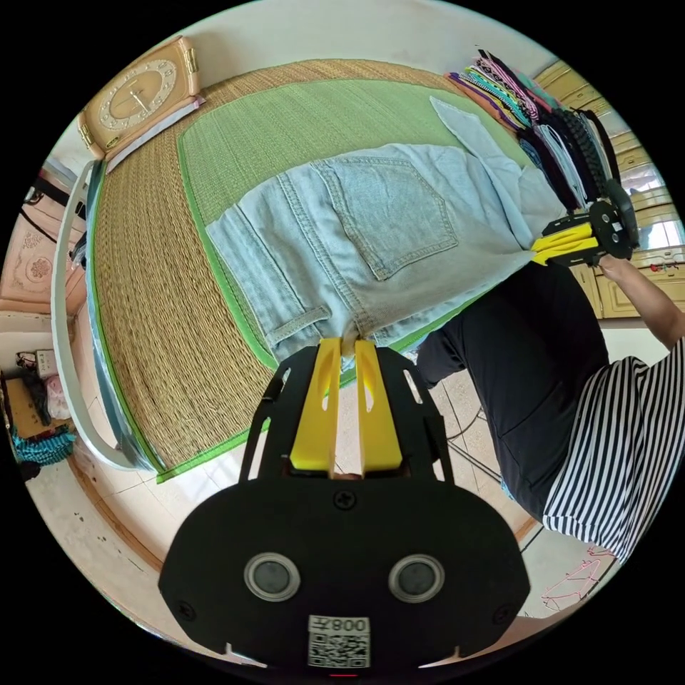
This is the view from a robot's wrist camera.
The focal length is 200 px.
[INFO] pixel column 407, row 444 camera depth: 6.7 cm.
[INFO] depth to pixel column 449, row 344: 42.5 cm.
[INFO] range delta pixel column 505, row 408 minus pixel column 174, row 287: 6.4 cm.
[INFO] estimated 3D distance, pixel column 225, row 205 to pixel column 174, row 287: 14.7 cm.
[INFO] dist pixel column 407, row 444 to pixel column 198, row 339: 28.2 cm.
[INFO] pixel column 198, row 339 distance to camera: 23.1 cm.
